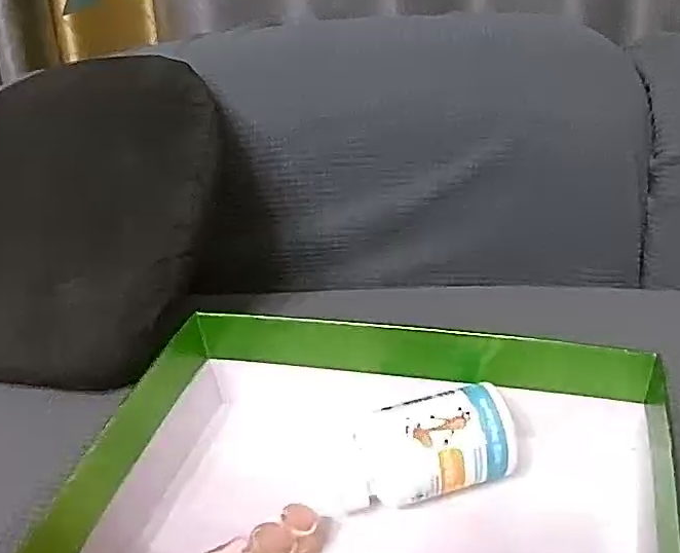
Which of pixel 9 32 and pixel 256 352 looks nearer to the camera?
pixel 256 352

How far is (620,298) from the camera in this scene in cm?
49.0

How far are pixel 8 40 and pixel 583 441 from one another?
1016 millimetres

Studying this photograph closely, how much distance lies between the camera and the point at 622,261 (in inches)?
21.01

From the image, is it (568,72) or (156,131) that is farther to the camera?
(568,72)

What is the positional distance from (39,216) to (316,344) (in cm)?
25.2

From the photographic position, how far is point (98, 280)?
414mm

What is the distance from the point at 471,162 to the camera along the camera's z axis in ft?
1.758

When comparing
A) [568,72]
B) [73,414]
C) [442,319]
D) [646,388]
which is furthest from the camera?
[568,72]

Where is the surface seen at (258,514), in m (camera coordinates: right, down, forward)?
(-0.046, 0.126, 0.321)

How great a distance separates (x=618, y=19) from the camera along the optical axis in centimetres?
87.2

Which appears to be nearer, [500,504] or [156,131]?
[500,504]

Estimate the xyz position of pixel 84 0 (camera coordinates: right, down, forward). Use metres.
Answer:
(-0.418, -0.470, 0.910)

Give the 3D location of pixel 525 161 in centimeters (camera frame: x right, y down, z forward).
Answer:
(15.7, -10.4, 52.9)

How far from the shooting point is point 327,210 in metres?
0.561

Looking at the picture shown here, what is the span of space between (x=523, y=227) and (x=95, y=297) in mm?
356

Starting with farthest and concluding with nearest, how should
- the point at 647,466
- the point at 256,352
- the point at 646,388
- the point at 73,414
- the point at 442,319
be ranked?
1. the point at 442,319
2. the point at 73,414
3. the point at 256,352
4. the point at 646,388
5. the point at 647,466

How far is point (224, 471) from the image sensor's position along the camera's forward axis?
0.353 metres

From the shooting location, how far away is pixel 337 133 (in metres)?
0.549

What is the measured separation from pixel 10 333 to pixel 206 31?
2.176ft

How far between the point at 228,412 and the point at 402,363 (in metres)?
0.121

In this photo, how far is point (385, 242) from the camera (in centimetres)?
56.1

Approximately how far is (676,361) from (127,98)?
18.62 inches
